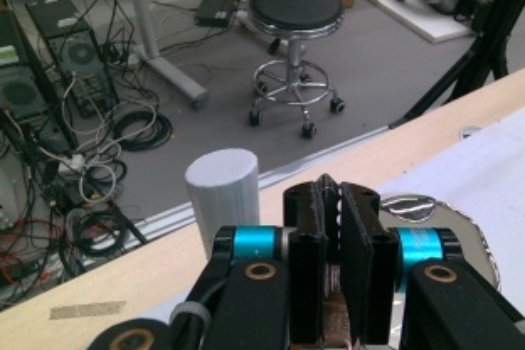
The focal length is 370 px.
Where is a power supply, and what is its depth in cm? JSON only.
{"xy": [63, 27], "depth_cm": 125.5}
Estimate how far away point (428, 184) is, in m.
0.456
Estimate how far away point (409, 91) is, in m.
1.719
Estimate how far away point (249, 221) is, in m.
0.087
